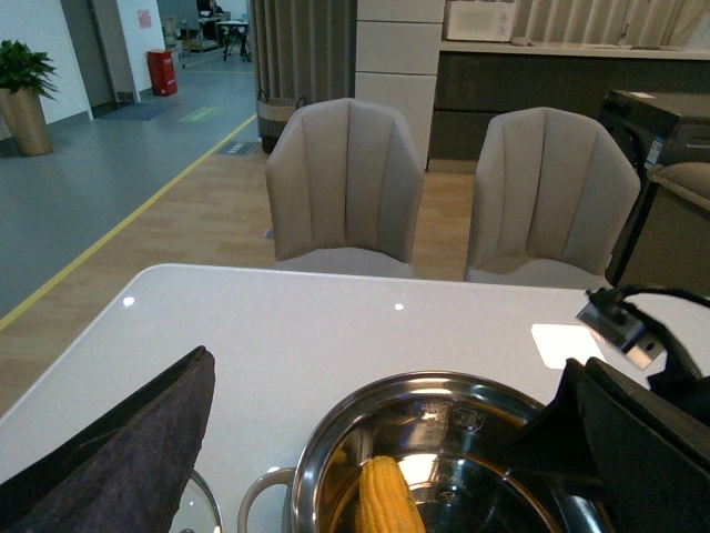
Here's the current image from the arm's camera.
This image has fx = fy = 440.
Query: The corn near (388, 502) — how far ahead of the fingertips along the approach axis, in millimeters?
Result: It's 134 mm.
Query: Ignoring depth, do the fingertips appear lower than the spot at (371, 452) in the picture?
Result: No.
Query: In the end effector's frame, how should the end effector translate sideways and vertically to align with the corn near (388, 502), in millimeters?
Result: The gripper should go 19 mm right and 263 mm down.
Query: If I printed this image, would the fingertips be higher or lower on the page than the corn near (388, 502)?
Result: In the image, the fingertips appear higher than the corn near (388, 502).
